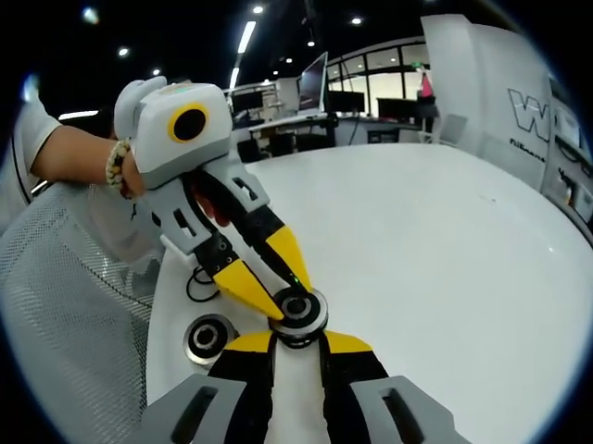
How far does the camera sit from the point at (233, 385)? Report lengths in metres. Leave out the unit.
0.050
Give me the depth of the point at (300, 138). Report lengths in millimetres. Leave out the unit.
2097
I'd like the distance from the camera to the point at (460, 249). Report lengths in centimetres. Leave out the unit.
16.9
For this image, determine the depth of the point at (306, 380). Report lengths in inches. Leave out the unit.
3.9
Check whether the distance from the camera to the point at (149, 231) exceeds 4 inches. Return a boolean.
True
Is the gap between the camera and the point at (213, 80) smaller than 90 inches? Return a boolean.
False
